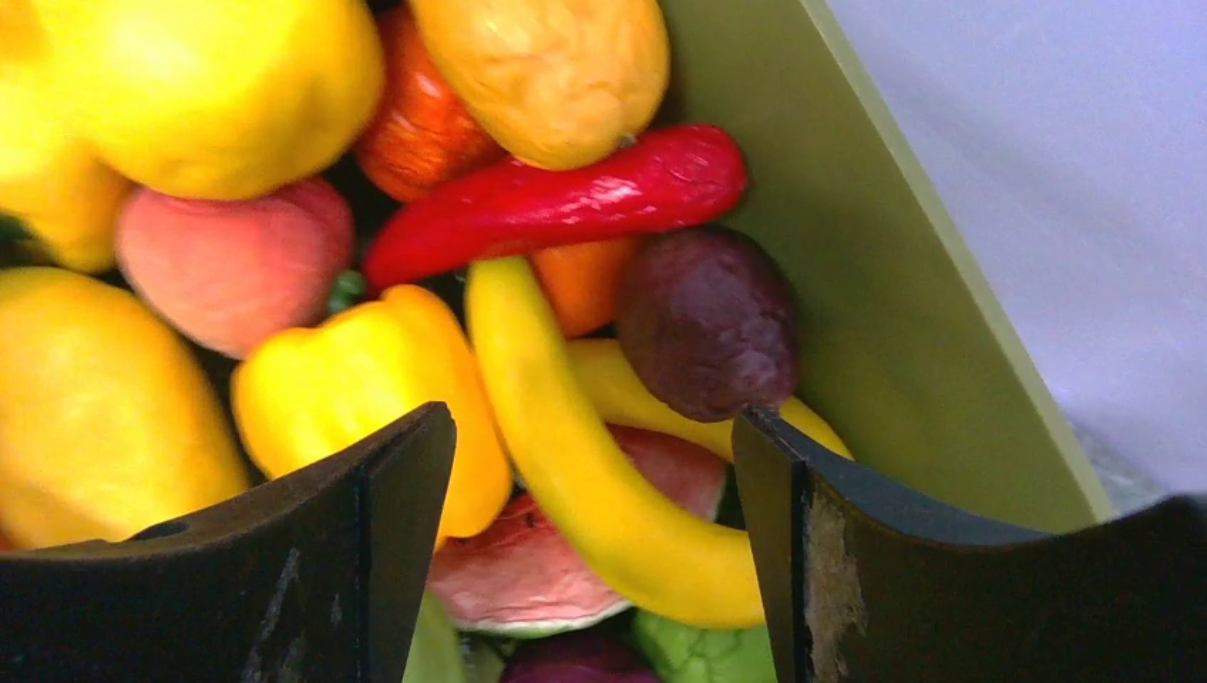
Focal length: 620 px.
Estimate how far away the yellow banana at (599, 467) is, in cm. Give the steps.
Physical span ≈ 13.3 cm
Opposite edges: (468, 304), (729, 628)
Apparent span = √((729 - 468)² + (628 - 304)²) = 416 px
Depth = focal length · physical span / apparent span = 620 · 13.3 / 416 = 19.8 cm
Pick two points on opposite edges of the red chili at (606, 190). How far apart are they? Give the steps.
Physical span ≈ 11.9 cm
Opposite edges: (378, 237), (745, 163)
Apparent span = √((745 - 378)² + (237 - 163)²) = 374 px
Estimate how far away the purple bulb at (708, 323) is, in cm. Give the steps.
Physical span ≈ 5.6 cm
Opposite edges: (620, 345), (793, 303)
Apparent span = √((793 - 620)² + (345 - 303)²) = 178 px
Depth = focal length · physical span / apparent span = 620 · 5.6 / 178 = 19.5 cm
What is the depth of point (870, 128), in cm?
14.9
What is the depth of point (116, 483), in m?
0.17
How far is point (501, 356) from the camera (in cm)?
19.5
